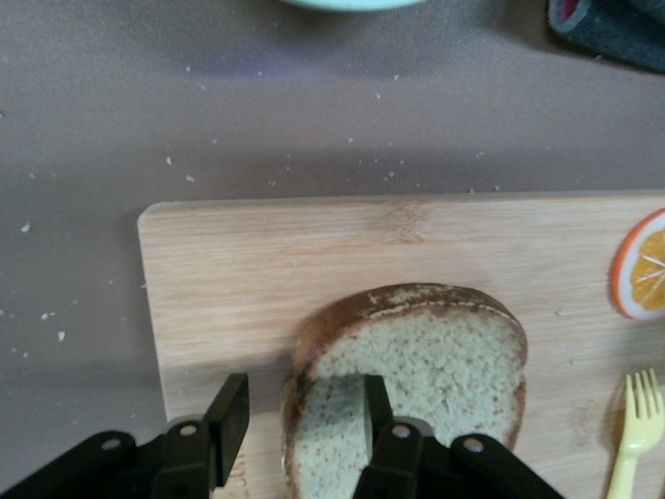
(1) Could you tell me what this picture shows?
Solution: A black gripper reaches toward bread on a wooden board, with scattered crumbs on the grey surface around it.
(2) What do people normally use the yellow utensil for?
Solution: A fork is normally used for picking up and eating food.
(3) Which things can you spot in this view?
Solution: I can see bread, a wooden board, a yellow fork, an orange slice, some dark fabric, part of a pale green item and black gripper fingers.
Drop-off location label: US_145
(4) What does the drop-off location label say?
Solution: US_145
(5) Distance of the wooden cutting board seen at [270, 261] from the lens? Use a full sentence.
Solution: The camera depth at the wooden cutting board seen at [270, 261] is 6.0 in.
